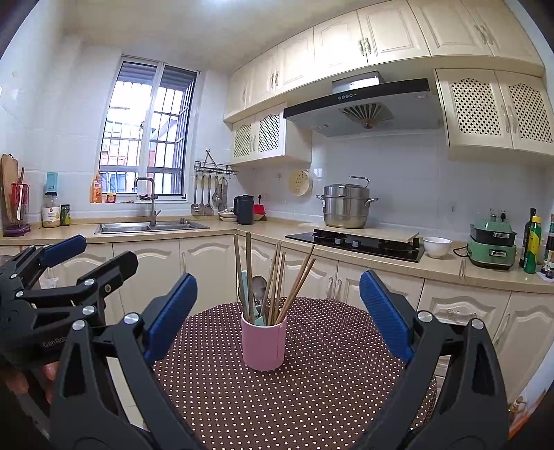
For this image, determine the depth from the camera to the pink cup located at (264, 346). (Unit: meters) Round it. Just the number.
0.30

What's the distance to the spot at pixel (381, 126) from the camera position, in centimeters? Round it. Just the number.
122

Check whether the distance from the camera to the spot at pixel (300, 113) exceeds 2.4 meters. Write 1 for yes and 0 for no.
0

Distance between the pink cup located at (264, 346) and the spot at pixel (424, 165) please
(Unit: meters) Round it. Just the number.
1.31

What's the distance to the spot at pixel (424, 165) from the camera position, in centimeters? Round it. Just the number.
107

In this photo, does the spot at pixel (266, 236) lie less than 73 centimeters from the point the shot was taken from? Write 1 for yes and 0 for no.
0

